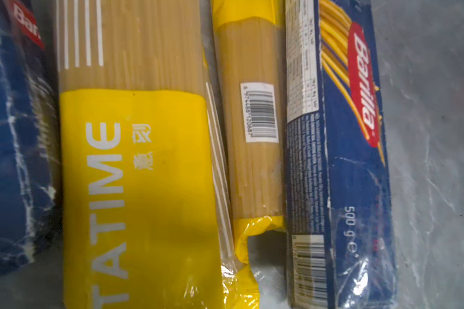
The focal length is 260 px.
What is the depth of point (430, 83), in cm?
32.6
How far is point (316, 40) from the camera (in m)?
0.16
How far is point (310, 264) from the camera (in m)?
0.15
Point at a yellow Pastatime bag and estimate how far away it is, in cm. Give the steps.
Location: (141, 249)
Edges: (64, 253), (217, 235)
Size in pixels = √((217 − 64)² + (253 − 235)²) = 154 px
Real size ≈ 7.4 cm
Depth = focal length × real size / size in pixels = 260 × 7.4 / 154 = 12.5 cm
